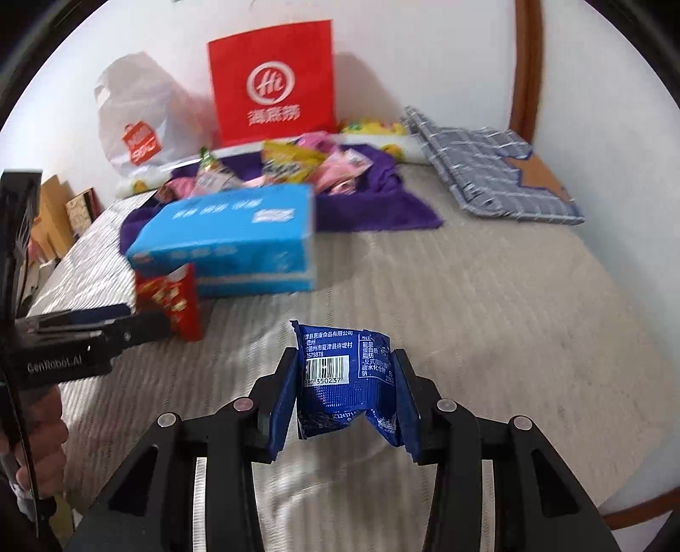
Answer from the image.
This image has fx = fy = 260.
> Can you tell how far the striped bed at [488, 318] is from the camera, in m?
0.179 m.
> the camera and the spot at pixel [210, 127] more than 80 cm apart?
Nope.
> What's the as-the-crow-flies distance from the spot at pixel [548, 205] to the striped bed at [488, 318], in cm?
26.3 cm.
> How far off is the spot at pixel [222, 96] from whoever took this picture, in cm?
34.3 cm.
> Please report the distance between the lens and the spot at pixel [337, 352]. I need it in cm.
10.6 cm.
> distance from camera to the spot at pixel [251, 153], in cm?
37.2 cm.
